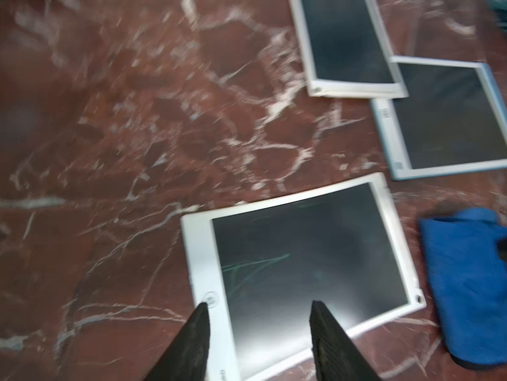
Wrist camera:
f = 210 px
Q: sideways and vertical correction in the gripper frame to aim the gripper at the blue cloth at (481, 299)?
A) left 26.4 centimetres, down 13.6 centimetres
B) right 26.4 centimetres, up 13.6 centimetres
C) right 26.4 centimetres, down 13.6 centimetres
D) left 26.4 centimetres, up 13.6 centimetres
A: C) right 26.4 centimetres, down 13.6 centimetres
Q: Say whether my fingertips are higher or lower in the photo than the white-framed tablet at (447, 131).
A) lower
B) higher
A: A) lower
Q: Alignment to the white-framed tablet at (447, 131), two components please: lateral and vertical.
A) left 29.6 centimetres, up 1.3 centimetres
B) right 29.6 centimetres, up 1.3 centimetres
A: B) right 29.6 centimetres, up 1.3 centimetres
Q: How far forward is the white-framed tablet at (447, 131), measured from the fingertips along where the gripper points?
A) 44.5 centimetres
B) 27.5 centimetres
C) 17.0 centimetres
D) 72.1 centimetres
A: B) 27.5 centimetres
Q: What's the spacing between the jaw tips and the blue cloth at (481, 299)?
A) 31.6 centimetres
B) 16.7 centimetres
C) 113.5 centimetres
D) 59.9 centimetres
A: A) 31.6 centimetres
